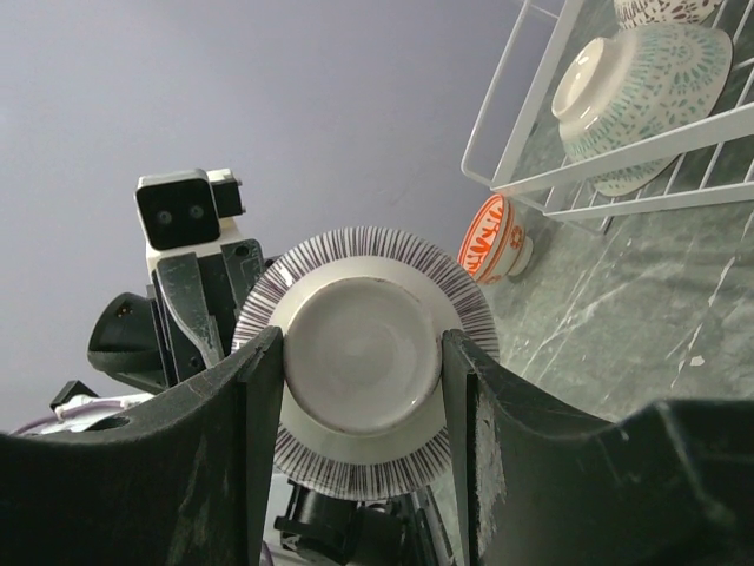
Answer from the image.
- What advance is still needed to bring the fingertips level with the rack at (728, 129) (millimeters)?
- The rack at (728, 129) is 62 mm ahead.
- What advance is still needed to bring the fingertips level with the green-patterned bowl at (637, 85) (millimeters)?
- The green-patterned bowl at (637, 85) is 175 mm ahead.
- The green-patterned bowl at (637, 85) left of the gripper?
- Nope.
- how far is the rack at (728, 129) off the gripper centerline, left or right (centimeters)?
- Approximately 12.4 cm right.
